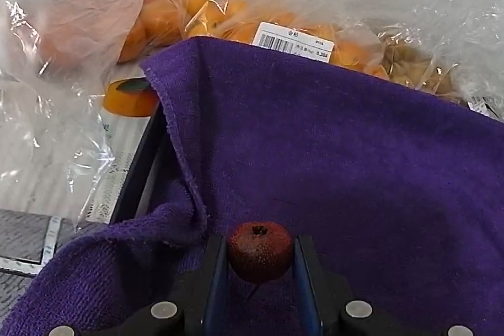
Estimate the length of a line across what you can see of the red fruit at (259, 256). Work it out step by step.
Physical span ≈ 2.2 cm
Edges: (257, 222), (262, 282)
Apparent span = sqrt((262 - 257)^2 + (282 - 222)^2) = 60 px
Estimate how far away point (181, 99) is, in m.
0.16
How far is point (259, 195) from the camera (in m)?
0.17
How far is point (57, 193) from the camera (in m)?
0.14
